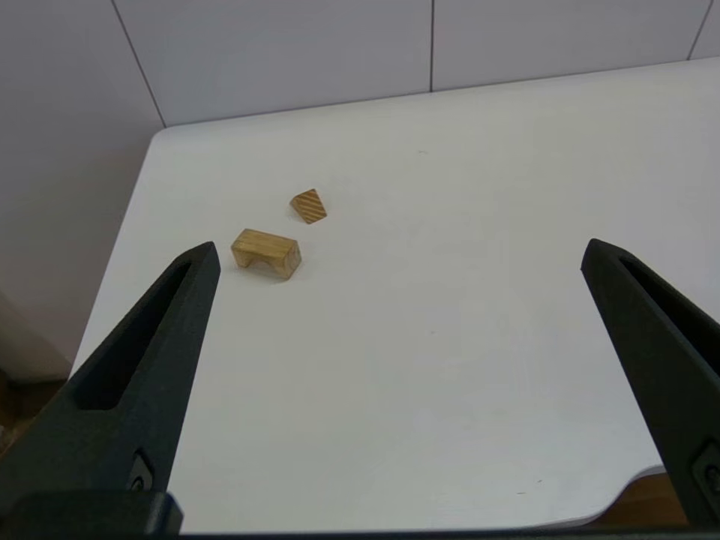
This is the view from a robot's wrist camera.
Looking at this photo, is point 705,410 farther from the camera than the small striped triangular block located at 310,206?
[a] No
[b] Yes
[a] No
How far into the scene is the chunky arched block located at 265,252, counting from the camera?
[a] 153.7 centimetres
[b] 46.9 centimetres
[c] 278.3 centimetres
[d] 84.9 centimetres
[b] 46.9 centimetres
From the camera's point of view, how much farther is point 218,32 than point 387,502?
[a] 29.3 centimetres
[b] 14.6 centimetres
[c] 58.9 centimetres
[a] 29.3 centimetres
